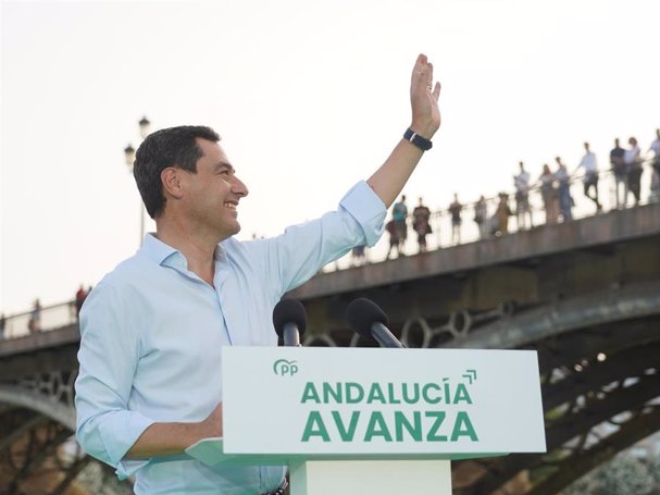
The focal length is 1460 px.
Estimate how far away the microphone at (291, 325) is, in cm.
471.9
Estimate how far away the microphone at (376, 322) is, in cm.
463.7
